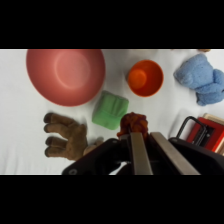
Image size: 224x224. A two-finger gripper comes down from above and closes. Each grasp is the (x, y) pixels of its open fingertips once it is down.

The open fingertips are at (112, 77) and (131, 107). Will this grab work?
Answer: No

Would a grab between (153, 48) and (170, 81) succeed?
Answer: No

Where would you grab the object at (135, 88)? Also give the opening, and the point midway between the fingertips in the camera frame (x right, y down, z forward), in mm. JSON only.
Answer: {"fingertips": [[142, 59], [142, 97]], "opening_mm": 90, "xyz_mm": [73, -83, 295]}

